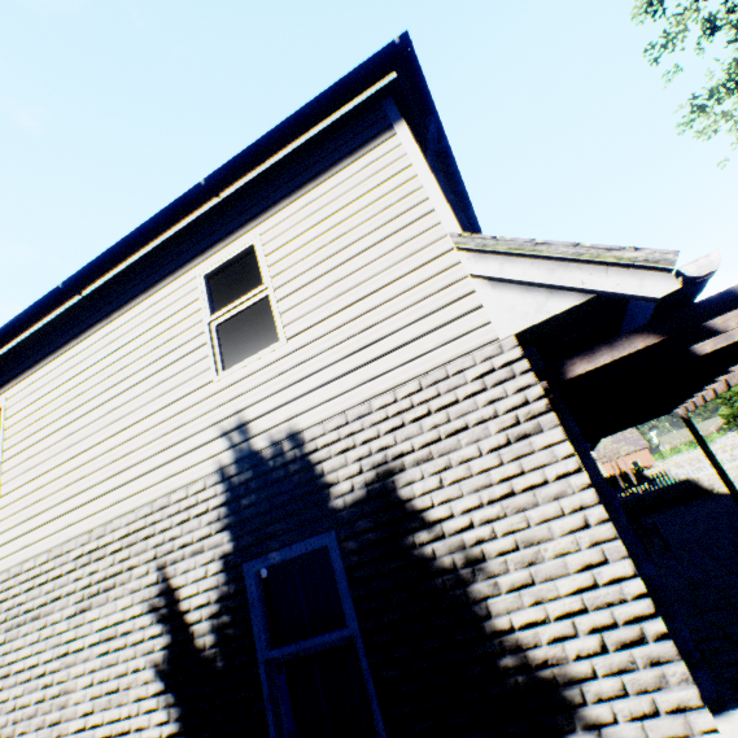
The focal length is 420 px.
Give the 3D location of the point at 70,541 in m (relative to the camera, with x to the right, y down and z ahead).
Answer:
(-3.58, 2.05, 5.17)

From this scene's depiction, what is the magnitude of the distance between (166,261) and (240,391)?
2.48m

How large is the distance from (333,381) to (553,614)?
2525mm

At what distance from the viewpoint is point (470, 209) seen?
22.5 ft

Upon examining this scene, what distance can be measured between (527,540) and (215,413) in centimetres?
334

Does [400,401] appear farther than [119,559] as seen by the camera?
No

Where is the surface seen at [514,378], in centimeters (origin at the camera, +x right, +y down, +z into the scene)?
(118, 6, 335)

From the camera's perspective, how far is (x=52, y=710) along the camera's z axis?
15.3 feet

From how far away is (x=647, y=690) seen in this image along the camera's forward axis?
2597mm

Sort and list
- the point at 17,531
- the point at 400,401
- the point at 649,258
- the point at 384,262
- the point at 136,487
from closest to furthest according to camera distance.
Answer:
the point at 649,258, the point at 400,401, the point at 384,262, the point at 136,487, the point at 17,531

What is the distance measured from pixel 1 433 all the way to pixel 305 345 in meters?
5.37

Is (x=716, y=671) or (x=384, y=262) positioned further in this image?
(x=716, y=671)

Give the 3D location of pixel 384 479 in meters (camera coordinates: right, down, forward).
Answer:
(0.14, 0.94, 3.63)

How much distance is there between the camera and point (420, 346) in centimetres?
377

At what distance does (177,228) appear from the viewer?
5.51 meters

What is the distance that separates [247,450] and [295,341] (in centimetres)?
122

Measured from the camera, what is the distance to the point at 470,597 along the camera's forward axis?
3138 millimetres

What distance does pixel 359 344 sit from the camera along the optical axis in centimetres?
405

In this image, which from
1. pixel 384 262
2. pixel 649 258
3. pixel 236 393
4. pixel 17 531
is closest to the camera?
pixel 649 258

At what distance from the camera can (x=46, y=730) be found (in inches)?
182

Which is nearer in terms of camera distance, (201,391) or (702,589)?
(201,391)

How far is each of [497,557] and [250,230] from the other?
4.43 meters

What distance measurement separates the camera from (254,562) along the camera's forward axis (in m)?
3.98
